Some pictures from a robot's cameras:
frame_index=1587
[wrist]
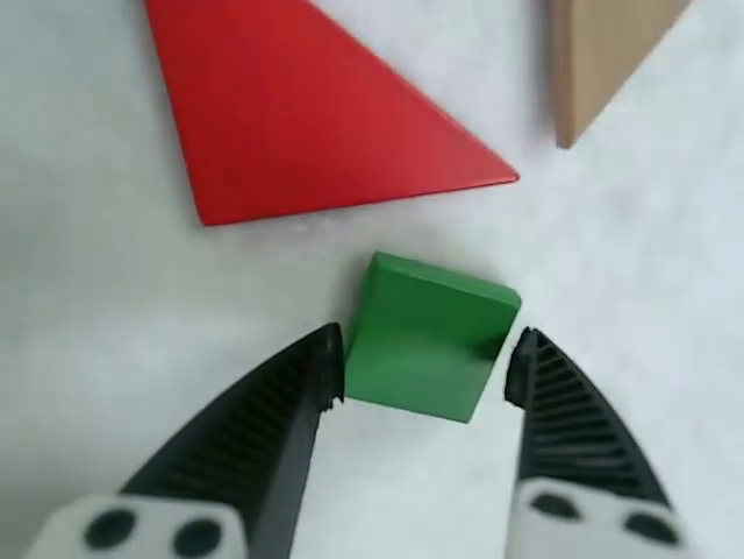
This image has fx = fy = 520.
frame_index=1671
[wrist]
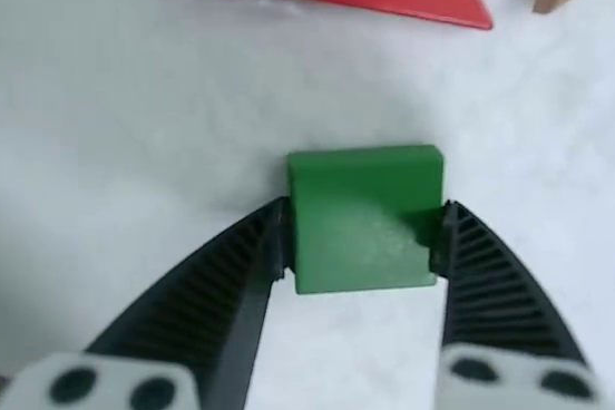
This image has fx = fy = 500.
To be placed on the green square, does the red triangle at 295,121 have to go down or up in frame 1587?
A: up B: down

B: down

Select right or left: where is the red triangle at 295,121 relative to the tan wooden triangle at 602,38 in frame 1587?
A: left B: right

A: left

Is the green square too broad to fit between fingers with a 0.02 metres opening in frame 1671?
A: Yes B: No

A: Yes

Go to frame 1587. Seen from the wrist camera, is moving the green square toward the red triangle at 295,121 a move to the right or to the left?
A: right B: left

B: left

